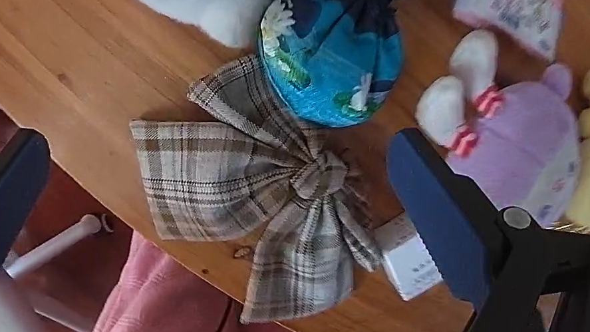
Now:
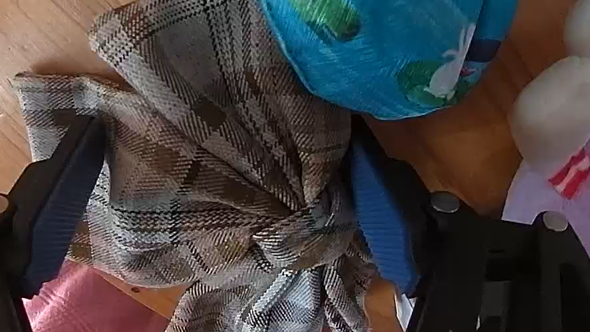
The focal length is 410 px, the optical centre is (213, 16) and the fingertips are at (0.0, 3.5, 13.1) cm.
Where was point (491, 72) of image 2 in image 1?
[397, 94]
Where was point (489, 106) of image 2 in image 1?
[401, 111]
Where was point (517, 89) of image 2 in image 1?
[417, 101]
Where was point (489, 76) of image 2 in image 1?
[397, 96]
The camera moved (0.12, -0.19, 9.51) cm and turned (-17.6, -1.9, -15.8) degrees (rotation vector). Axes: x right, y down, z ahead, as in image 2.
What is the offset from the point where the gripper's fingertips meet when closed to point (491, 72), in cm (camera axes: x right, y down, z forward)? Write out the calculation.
Same point in image 1: (397, 94)
Lens distortion: too large to triangulate
Depth: about 11.2 cm
Right of the camera: about 9.2 cm
Down from the camera: about 1.8 cm
From the fingertips = (right, down, depth) - fingertips = (9.2, 1.8, 11.2) - (0.0, 3.5, 13.1) = (9.2, -1.7, -1.9) cm
Between the fingers? no
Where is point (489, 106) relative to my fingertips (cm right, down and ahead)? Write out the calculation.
Same point in image 1: (401, 111)
Lens distortion: too large to triangulate
Depth: about 11.4 cm
Right of the camera: about 9.4 cm
Down from the camera: about 3.0 cm
From the fingertips = (right, down, depth) - fingertips = (9.4, 3.0, 11.4) - (0.0, 3.5, 13.1) = (9.4, -0.5, -1.7) cm
Between the fingers? no
